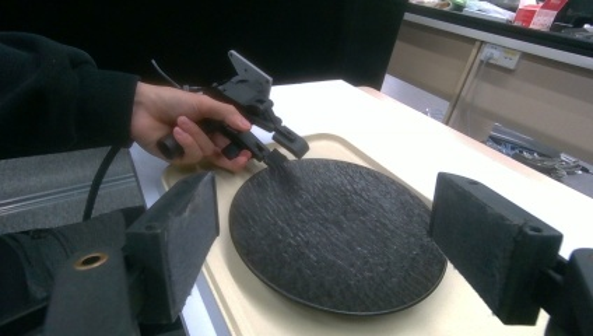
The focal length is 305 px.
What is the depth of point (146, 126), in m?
0.33
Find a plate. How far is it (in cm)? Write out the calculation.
Position in the image: (336, 231)
Edges: (229, 209), (445, 263)
Span in pixels = √((445 - 229)² + (263 - 209)²) = 223 px
True span ≈ 20.0 cm
Depth = focal length · true span / span in pixels = 305 · 20.0 / 223 = 27.4 cm
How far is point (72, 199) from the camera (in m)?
1.18
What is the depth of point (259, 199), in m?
0.31
